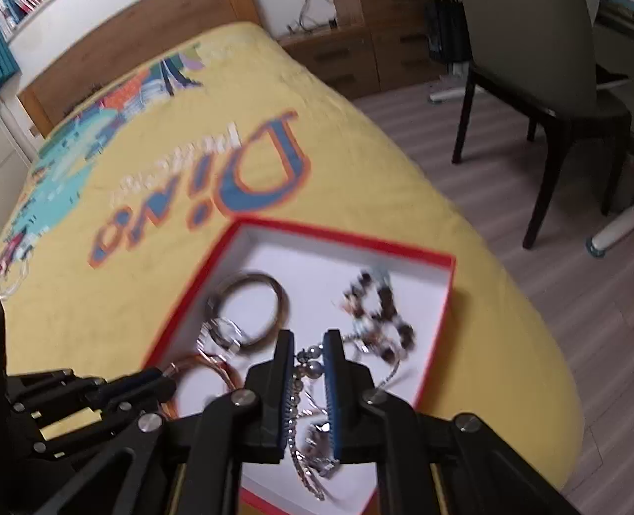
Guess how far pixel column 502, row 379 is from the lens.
176 mm.
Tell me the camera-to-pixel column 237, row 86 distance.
692 mm.
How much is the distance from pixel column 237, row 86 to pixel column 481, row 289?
748 mm.
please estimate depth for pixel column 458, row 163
1010 mm.
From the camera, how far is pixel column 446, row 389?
183 mm.
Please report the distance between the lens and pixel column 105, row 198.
487 mm.
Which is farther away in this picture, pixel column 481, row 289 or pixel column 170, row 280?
Pixel column 170, row 280.
